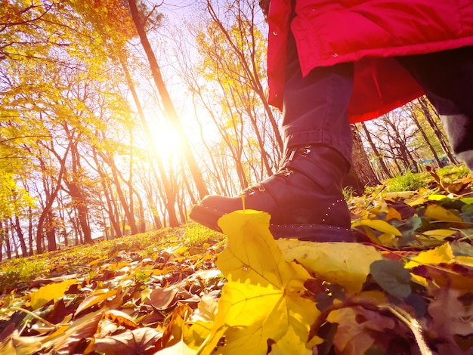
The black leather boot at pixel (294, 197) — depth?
51.9cm
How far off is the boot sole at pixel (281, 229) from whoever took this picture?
51.0cm
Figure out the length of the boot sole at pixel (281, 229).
28.2cm
